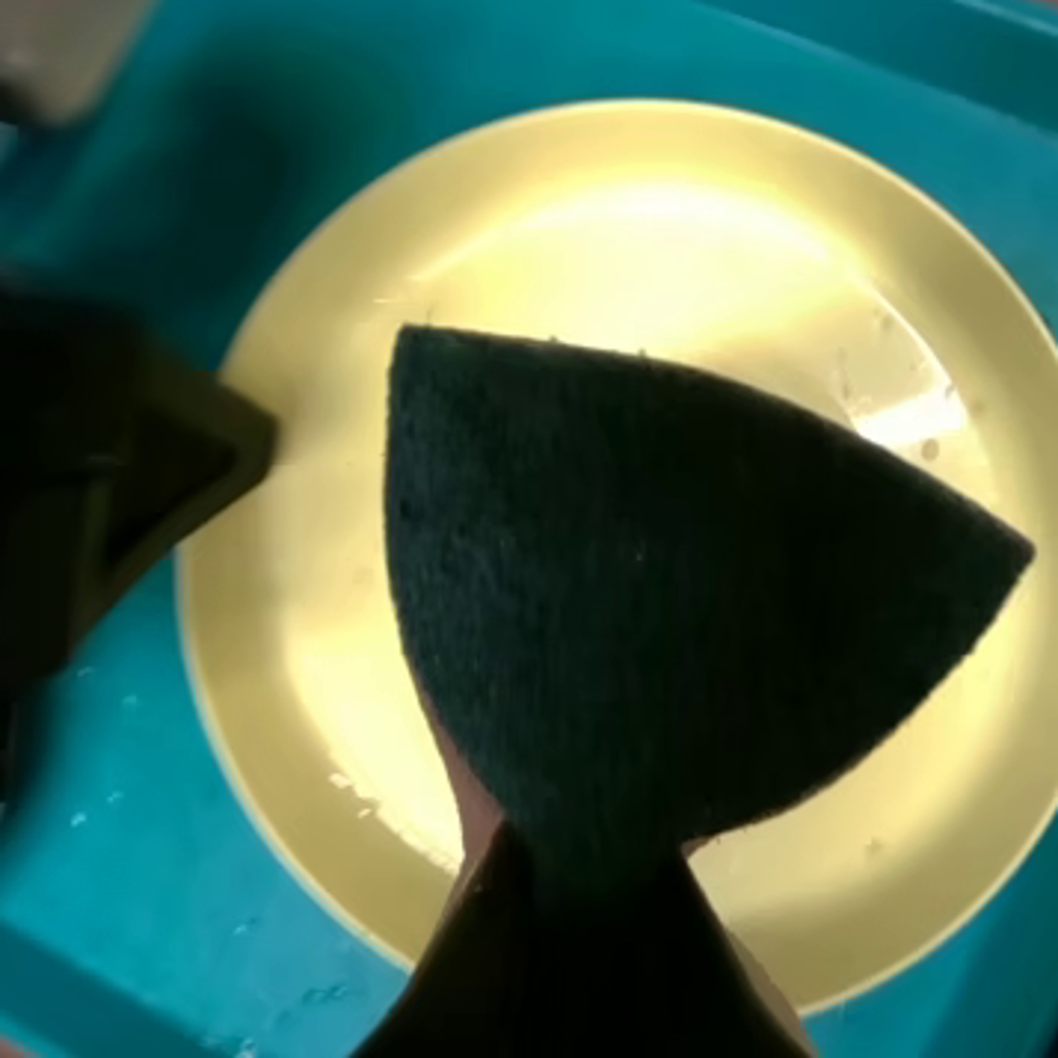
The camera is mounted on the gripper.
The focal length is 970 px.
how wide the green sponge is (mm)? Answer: 43
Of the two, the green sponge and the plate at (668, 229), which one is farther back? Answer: plate
